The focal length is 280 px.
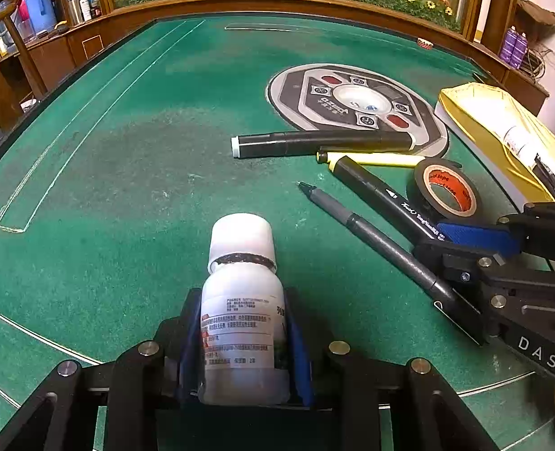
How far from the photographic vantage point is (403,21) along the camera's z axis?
2.969ft

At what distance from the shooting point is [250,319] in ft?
0.294

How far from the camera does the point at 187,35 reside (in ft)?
1.264

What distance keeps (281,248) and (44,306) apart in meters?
0.143

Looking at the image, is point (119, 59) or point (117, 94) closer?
point (117, 94)

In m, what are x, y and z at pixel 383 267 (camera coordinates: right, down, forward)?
(0.059, 0.023, 0.144)

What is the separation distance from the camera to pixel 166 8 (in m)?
0.890

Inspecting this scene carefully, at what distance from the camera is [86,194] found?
16.0cm

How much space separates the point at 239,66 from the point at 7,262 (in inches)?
12.25

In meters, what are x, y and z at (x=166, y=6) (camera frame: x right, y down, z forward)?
(-0.458, -0.996, 0.879)

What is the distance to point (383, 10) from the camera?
886 mm

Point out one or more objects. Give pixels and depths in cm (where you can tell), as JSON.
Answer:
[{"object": "grey pen", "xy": [371, 237], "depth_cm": 14.8}, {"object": "yellow pen", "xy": [375, 160], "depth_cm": 19.2}, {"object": "green table", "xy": [110, 183], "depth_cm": 16.8}, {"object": "long black marker", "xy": [317, 143], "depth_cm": 18.7}, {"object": "white bottle", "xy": [241, 300], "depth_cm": 9.4}, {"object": "yellow-lined box", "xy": [483, 116]}]

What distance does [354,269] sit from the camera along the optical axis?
5.63 inches

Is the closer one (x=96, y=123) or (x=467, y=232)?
(x=467, y=232)

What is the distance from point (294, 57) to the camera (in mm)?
318

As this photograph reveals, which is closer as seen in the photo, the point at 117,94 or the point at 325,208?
the point at 325,208

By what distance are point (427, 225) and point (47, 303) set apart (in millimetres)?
224

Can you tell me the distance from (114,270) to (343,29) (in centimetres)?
58.2
